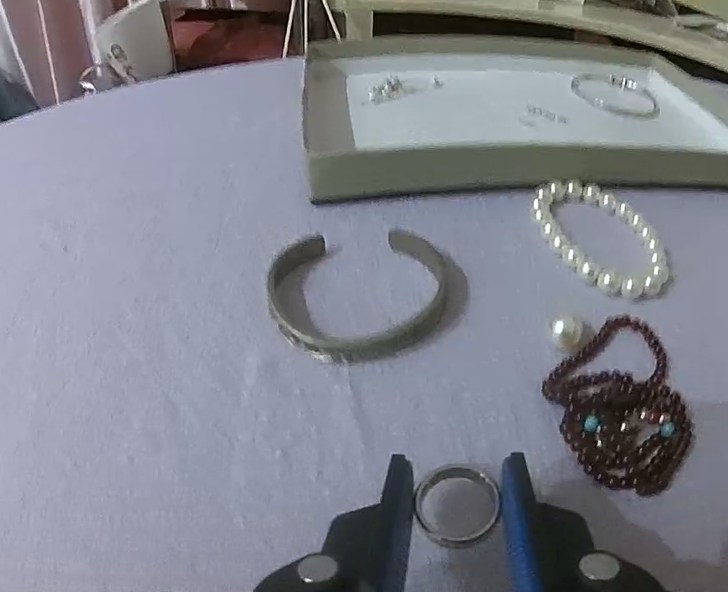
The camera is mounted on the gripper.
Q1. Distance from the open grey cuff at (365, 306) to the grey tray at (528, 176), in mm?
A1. about 110 mm

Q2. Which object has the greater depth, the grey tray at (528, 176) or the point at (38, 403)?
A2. the grey tray at (528, 176)

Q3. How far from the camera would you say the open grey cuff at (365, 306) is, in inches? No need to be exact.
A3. about 7 in

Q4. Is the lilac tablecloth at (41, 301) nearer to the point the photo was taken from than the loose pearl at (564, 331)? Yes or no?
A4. no

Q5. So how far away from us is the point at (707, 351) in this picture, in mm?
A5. about 164 mm

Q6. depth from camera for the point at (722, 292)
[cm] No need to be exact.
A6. about 19 cm

